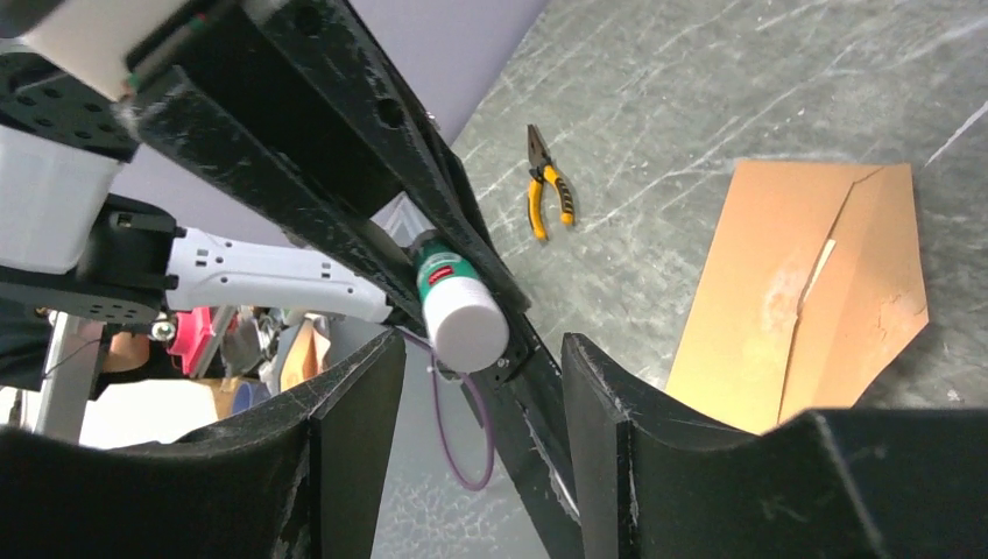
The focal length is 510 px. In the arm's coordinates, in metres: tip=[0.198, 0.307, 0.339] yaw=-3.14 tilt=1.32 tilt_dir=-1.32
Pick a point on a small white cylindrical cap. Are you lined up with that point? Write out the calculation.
Small white cylindrical cap: pixel (461, 311)
Spot straight below the gripper: (483, 340)
Offset right in the picture ≈ 0.013 m, ignoring height (the point only appears left of the landing spot because of the viewpoint)
Offset up in the picture ≈ 0.002 m
Picture right, in the arm's axes = (cos(yaw), sin(yaw)) = (cos(-3.14), sin(-3.14)) = (-1.000, -0.002)
Picture up, in the arm's axes = (-sin(yaw), cos(yaw)) = (0.002, -1.000)
Move = offset right × picture right + offset up × picture up = 0.013 × (-1.000, -0.002) + 0.002 × (0.002, -1.000) = (-0.013, -0.002) m
Target = tip + move = (0.198, 0.307) + (-0.013, -0.002) = (0.185, 0.305) m
Length of the move = √((-0.013)² + (-0.002)²) = 0.013 m
Lined up (within 0.02 m)? 0.013 < 0.02, so yes
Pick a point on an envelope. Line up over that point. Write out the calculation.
Envelope: pixel (807, 313)
Spot straight below the gripper: (483, 340)
Offset right in the picture ≈ 0.011 m
Offset up in the picture ≈ 0.072 m
Picture right, in the arm's axes = (cos(yaw), sin(yaw)) = (cos(-3.14), sin(-3.14)) = (-1.000, -0.002)
Picture up, in the arm's axes = (-sin(yaw), cos(yaw)) = (0.002, -1.000)
Move = offset right × picture right + offset up × picture up = 0.011 × (-1.000, -0.002) + 0.072 × (0.002, -1.000) = (-0.011, -0.072) m
Target = tip + move = (0.198, 0.307) + (-0.011, -0.072) = (0.187, 0.235) m
Length of the move = √((-0.011)² + (-0.072)²) = 0.073 m
Lined up to begin with (within 0.02 m)? 0.073 ≥ 0.02, so no
